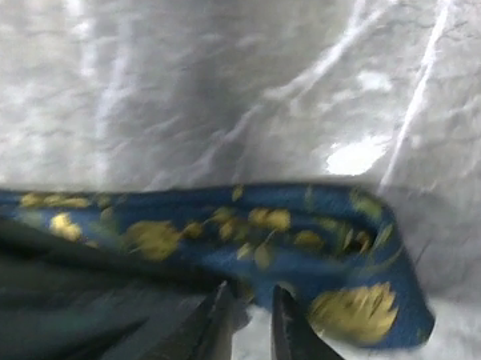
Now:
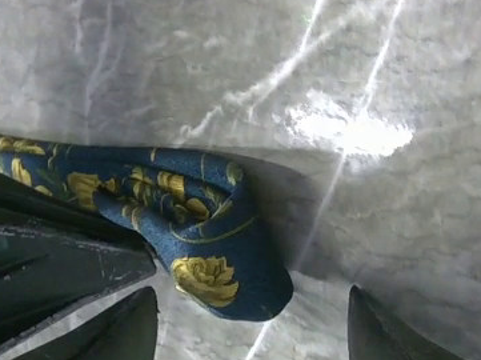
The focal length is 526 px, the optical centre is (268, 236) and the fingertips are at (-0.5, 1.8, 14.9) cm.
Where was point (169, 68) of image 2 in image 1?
[198, 75]
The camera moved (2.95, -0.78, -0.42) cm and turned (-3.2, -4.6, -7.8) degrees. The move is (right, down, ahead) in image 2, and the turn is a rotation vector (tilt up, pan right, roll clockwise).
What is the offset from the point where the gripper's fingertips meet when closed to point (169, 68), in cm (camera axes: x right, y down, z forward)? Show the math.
In image 1: (198, 75)
Lens distortion: small
Corrected for the turn = (198, 75) rotated by (3.2, 4.6, 7.8) degrees = (264, 38)
Parallax in x = 264 - 169 = 95 px
Pixels from centre = 264 - 268 = -4 px
Depth = (focal length × move right - pixels from centre × move ahead) / parallax = (526 × 2.95 - (-4) × (-0.42)) / 95 = (1551.7 - 1.68) / 95 = 1550.02 / 95 = 16.3 cm
Right of the camera = (x - centre x) × depth / focal length = (169 - 268) × 16.3 / 526 = -3.1 cm
Down from the camera = (y - centre y) × depth / focal length = (68 - 236) × 16.3 / 526 = -5.2 cm
From the fingertips = (right, down, depth) - fingertips = (-3.1, -5.2, 16.3) - (-0.5, 1.8, 14.9) = (-2.6, -7.0, 1.4) cm
Between the fingers? no
